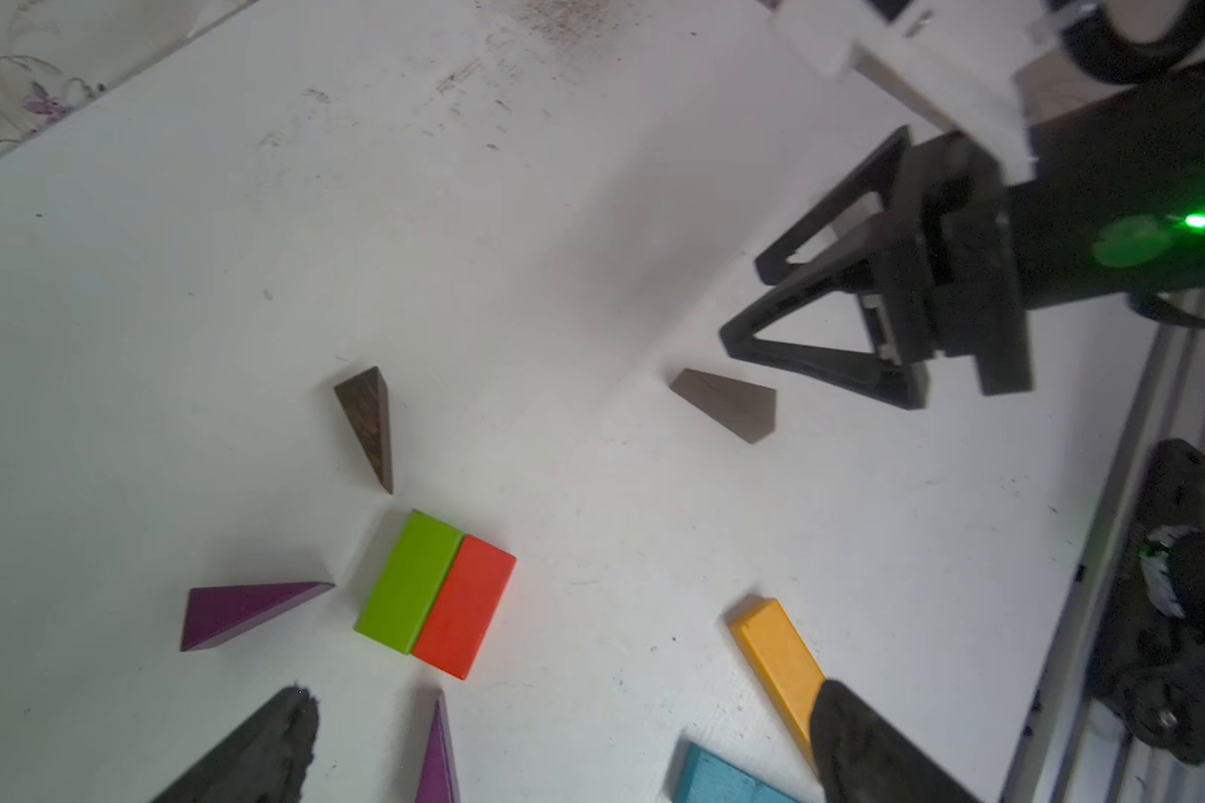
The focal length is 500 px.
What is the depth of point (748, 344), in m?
0.231
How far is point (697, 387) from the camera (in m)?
0.314
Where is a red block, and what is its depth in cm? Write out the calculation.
Pixel: (476, 582)
Endpoints: (438, 595), (491, 619)
Apparent size = sqrt((491 - 438)**2 + (619 - 595)**2) = 58 px
Real size ~ 2.9 cm
Distance = focal length * real size / apparent size = 500 * 2.9 / 58 = 25.0 cm
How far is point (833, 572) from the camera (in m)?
0.309
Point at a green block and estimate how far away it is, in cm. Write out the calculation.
Pixel: (401, 601)
Endpoints: (384, 569), (437, 594)
Apparent size = sqrt((437 - 384)**2 + (594 - 569)**2) = 59 px
Real size ~ 2.9 cm
Distance = focal length * real size / apparent size = 500 * 2.9 / 59 = 24.6 cm
